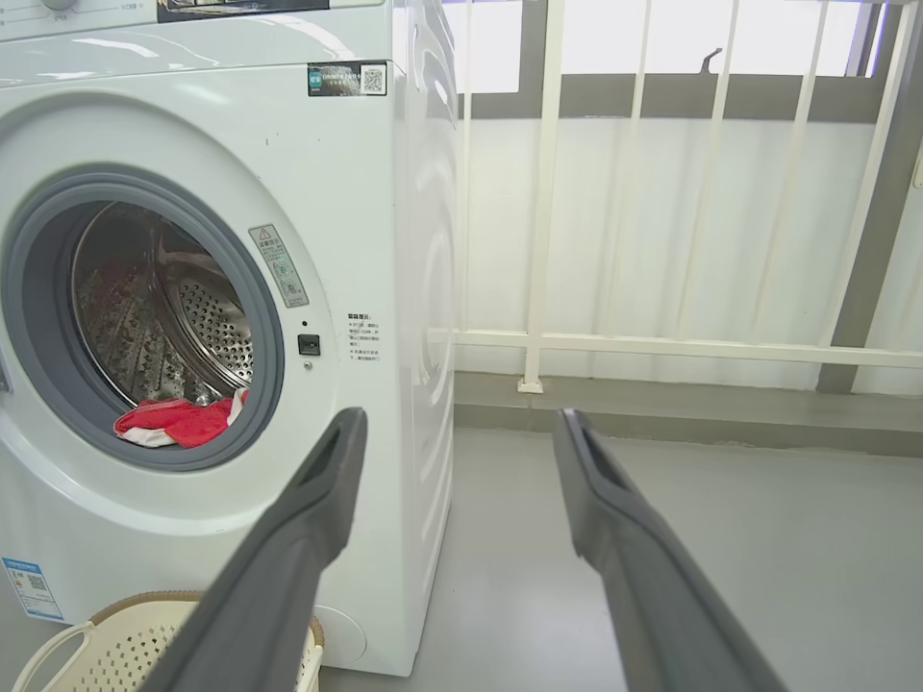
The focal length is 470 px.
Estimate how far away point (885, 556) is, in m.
0.763
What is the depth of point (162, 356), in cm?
79.6
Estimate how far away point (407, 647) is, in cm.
54.5
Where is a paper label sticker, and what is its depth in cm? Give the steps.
Position in the image: (263, 234)
Edges: (260, 226), (300, 305)
Apparent span = √((300 − 260)² + (305 − 226)²) = 89 px
Real span ≈ 8.0 cm
Depth = focal length × real span / apparent span = 470 × 8.0 / 89 = 42.2 cm
